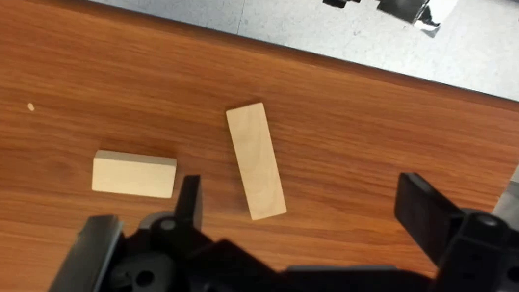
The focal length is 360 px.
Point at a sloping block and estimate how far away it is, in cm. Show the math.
Pixel: (129, 174)
Edge pixels: (93, 169), (174, 179)
Size in the image = √((174 − 93)² + (179 − 169)²) = 82 px
True size ≈ 6.0 cm
Depth = focal length × true size ÷ size in the image = 360 × 6.0 ÷ 82 = 26.3 cm
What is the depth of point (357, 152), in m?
0.301
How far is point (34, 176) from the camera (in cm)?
28.1
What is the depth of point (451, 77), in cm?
111.0
